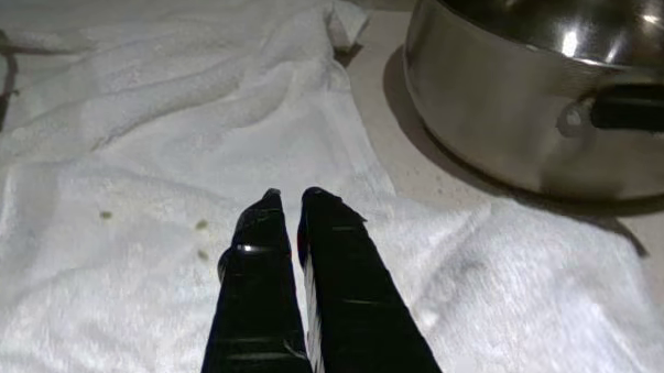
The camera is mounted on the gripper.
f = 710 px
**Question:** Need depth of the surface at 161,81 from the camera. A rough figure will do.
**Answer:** 54 cm

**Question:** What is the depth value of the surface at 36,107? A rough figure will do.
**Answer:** 52 cm

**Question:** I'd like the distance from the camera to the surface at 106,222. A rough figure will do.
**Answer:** 43 cm

